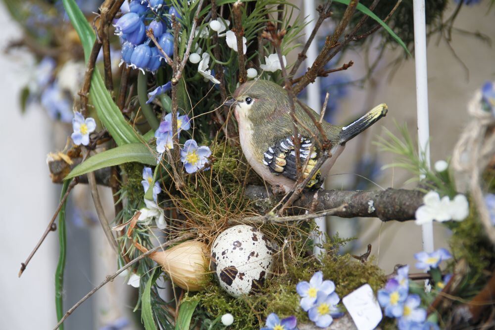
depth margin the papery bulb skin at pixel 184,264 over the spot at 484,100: 3 inches.
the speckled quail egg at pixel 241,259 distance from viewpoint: 13 inches.
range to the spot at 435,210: 11 inches.
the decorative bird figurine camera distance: 13 inches.
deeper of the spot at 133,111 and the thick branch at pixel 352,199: The spot at 133,111.
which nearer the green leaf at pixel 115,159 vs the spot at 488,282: The spot at 488,282.
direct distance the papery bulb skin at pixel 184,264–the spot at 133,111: 4 inches.
